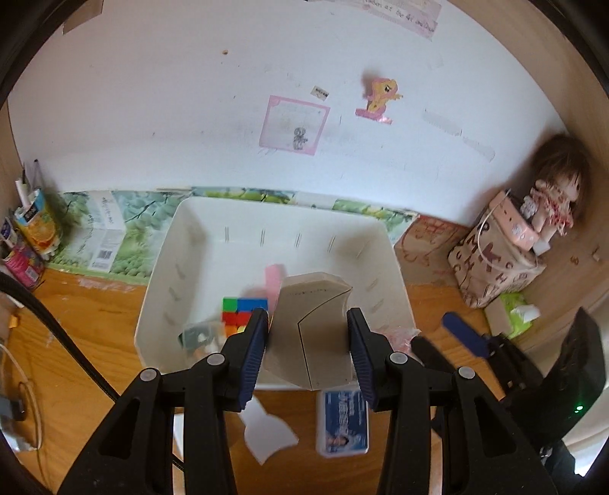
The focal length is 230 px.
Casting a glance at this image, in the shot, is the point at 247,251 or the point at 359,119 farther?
the point at 247,251

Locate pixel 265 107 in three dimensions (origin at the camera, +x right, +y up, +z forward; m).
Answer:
(-0.046, 0.170, 0.228)

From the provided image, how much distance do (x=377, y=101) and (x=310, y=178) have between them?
0.14 metres

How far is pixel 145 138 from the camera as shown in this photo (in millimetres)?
227

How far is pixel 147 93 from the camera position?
18.1 centimetres

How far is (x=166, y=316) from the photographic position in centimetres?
25.4

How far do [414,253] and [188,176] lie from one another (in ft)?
1.45

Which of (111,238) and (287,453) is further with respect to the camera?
(111,238)

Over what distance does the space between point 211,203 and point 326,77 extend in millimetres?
229

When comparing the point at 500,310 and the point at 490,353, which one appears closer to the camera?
the point at 490,353

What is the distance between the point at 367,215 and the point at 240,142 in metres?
0.22

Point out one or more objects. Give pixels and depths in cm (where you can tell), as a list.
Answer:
- white scrap (268, 432): 20.4 cm
- doll (552, 198)
- white bin (266, 216): 34.3 cm
- beige angular box (310, 331): 10.6 cm

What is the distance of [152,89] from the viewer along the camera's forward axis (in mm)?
179

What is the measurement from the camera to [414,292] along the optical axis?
39.9 cm

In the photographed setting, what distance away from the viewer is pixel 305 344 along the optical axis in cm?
10.7

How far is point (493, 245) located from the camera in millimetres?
335

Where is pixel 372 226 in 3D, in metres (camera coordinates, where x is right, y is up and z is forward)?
(0.107, 0.045, 0.362)

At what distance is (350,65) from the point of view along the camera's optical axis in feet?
0.63
